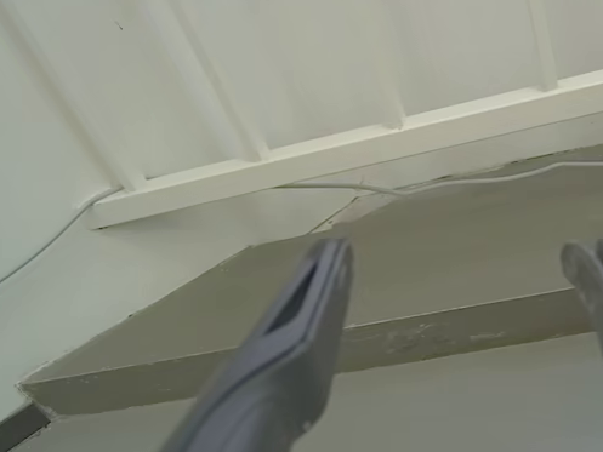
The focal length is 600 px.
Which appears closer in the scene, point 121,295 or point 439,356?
point 439,356

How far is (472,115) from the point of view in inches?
26.71

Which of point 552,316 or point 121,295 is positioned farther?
point 121,295

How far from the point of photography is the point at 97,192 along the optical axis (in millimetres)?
913

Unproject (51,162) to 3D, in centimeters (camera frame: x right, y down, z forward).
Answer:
(-32.2, -8.5, 87.5)

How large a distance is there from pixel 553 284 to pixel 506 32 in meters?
0.43

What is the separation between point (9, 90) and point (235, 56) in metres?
0.31

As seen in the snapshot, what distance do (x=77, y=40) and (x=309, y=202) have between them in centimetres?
42.4

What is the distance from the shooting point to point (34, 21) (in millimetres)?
796

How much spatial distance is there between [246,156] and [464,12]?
396 millimetres

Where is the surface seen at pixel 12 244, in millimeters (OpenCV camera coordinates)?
(-372, 23, 885)

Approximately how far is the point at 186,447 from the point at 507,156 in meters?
0.93

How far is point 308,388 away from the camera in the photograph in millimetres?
86

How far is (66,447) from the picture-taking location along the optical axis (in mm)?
908

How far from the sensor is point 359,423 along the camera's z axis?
700mm

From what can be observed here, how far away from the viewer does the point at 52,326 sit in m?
0.94

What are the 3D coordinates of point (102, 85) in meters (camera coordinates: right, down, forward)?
(-0.260, -0.191, 0.870)

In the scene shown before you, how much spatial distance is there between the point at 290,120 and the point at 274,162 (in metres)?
0.25

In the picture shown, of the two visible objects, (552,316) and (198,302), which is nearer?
(552,316)

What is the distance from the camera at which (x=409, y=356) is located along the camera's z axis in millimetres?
737

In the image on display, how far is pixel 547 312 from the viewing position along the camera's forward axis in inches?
25.47
